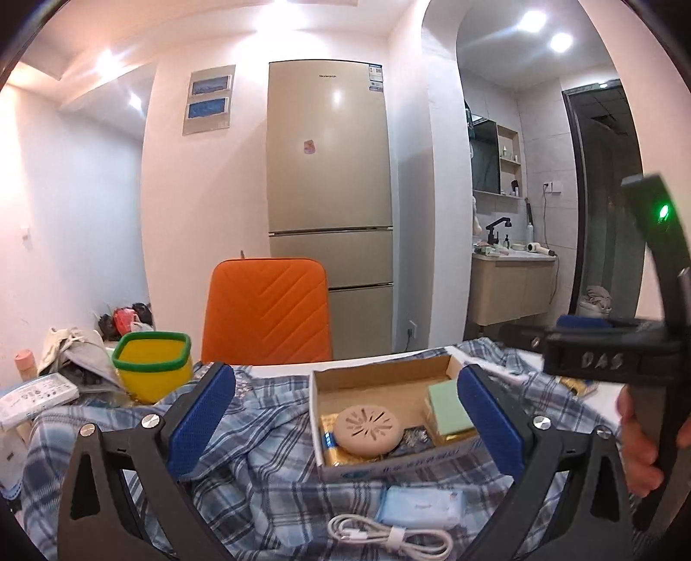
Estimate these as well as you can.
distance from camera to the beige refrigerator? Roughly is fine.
1.02 metres

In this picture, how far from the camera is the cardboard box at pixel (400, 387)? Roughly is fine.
0.40 metres

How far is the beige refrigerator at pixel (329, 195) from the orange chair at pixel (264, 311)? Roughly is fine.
0.58 metres

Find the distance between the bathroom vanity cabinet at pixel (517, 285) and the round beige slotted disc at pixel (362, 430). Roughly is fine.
1.54 metres

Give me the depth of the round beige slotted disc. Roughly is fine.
0.27 metres

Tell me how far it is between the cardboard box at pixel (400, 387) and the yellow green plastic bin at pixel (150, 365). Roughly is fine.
0.39 metres

